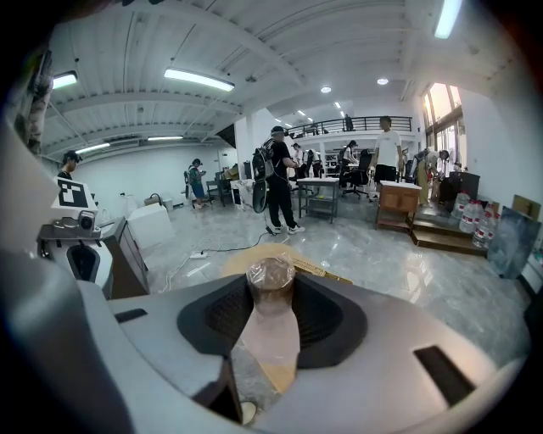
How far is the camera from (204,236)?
2.217 m

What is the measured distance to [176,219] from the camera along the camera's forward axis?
327.6 centimetres

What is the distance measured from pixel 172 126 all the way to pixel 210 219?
3.602 meters

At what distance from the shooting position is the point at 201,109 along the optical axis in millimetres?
2830

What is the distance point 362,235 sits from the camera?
1.781 meters

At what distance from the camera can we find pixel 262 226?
247.7 cm

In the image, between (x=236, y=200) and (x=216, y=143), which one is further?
(x=216, y=143)

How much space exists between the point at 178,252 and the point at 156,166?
15.571 feet

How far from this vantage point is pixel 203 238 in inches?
83.85

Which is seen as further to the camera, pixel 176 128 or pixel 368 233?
pixel 176 128

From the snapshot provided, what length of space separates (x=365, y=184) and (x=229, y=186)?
4.127m

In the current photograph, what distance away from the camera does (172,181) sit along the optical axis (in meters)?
4.706

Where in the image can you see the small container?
(270, 275)

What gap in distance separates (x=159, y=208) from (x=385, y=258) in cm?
395.1

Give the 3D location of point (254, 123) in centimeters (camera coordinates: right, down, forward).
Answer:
(-49.6, -253.8, 317.1)

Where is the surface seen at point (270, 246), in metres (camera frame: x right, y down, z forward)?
(-0.018, 0.253, 0.964)

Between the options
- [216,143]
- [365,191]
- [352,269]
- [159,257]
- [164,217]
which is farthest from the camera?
[216,143]

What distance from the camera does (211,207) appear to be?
14.028 feet
